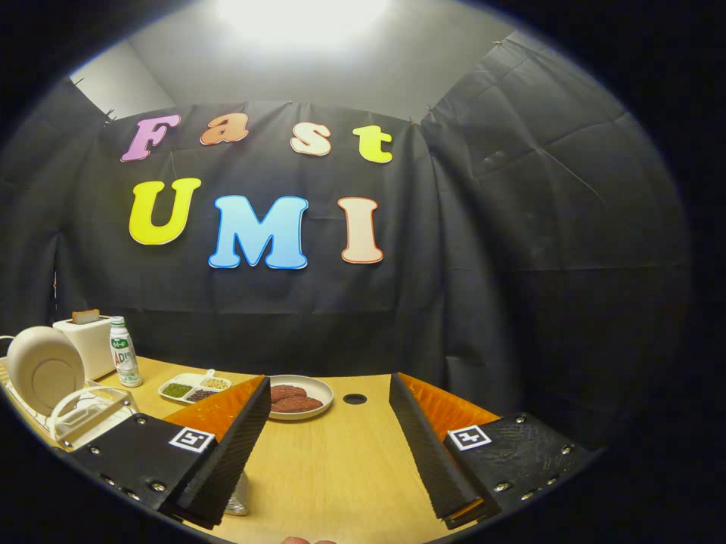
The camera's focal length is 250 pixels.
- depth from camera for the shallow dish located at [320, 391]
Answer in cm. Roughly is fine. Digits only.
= 50
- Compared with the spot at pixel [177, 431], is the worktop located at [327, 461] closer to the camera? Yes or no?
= no
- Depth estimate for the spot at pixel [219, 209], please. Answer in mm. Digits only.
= 762
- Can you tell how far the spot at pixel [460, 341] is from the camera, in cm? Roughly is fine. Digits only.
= 80
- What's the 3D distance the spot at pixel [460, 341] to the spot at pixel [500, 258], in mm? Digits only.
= 354
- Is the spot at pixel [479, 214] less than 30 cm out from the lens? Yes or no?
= no
